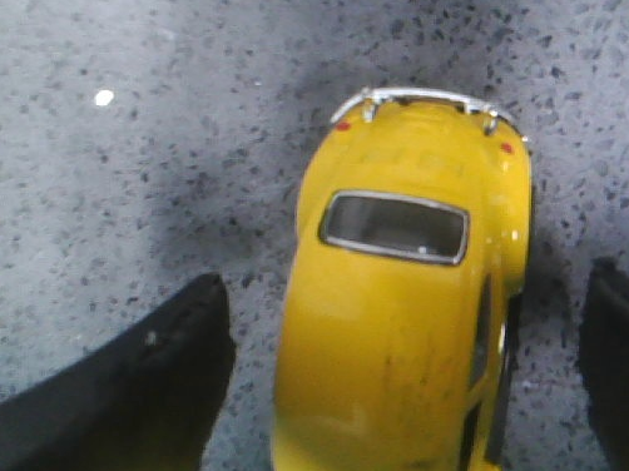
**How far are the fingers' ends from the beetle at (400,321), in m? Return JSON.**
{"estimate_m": 0.026}

